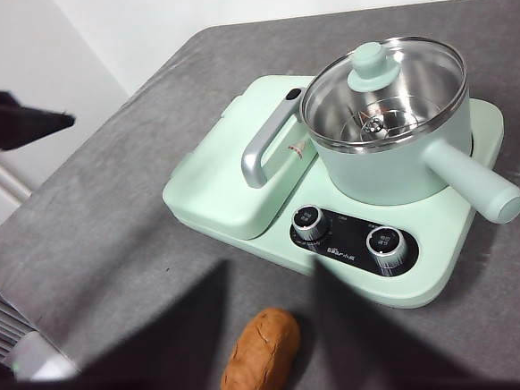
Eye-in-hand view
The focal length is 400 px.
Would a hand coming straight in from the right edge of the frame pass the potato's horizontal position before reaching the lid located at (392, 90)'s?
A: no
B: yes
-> A
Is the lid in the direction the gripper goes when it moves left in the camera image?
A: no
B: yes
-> A
